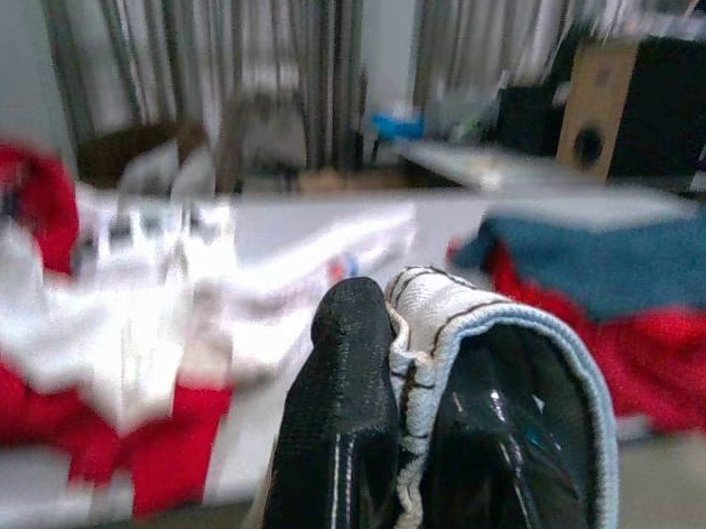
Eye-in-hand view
Input: Give the 3D distance separating the spot at pixel (289,260) and the spot at pixel (533,314).
Options: 26 cm | 52 cm
Output: 52 cm
Input: Out of the spot at pixel (472,253) and the spot at pixel (257,432), which is closer in?
Options: the spot at pixel (257,432) | the spot at pixel (472,253)
Output: the spot at pixel (257,432)
Input: Taking the spot at pixel (694,467) as the reference, how far behind it is the spot at pixel (109,211) in depth?
Options: 20 cm | 12 cm
Output: 20 cm
Input: Say whether the spot at pixel (533,314) is located less than 10 cm from the camera that shot this.
Options: No | Yes
Output: Yes
Input: is the camera less than 30 cm away from the spot at pixel (289,260)
Options: No | Yes
Output: No
Input: Straight-line distance, the spot at pixel (472,253) to the spot at pixel (694,467)?
Options: 60 cm | 33 cm | 10 cm | 18 cm
Output: 33 cm
